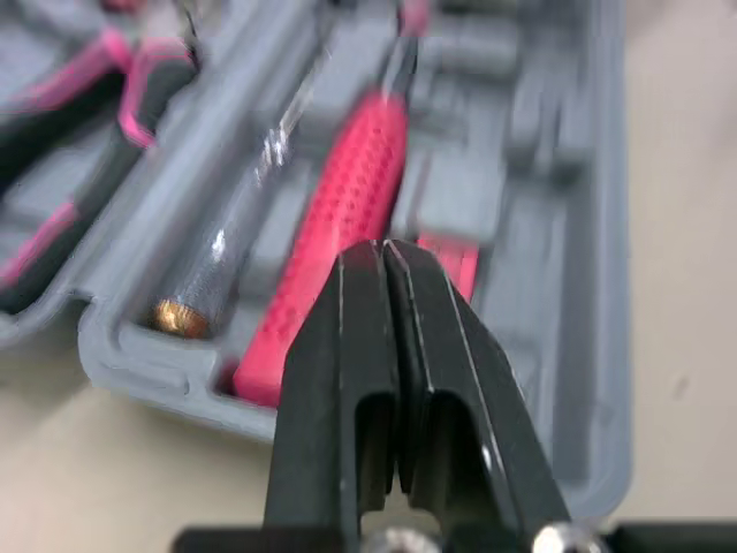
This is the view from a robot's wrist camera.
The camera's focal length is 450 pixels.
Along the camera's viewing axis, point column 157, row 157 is 0.13 meters out.
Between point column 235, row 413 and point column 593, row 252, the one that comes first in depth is point column 235, row 413.
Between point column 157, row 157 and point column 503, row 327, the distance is 0.11 meters.
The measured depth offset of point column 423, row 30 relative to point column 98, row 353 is 0.07 meters.
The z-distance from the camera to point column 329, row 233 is 0.11 meters.
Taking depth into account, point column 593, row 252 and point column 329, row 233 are 0.07 meters apart.
